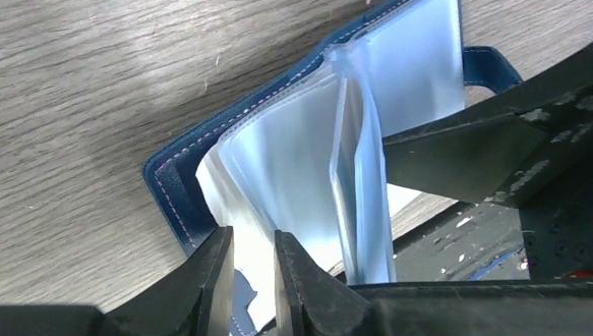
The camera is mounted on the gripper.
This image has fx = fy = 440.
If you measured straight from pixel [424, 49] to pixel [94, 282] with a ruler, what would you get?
0.163 m.
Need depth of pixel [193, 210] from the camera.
0.160 m.
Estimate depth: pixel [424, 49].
0.195 m.
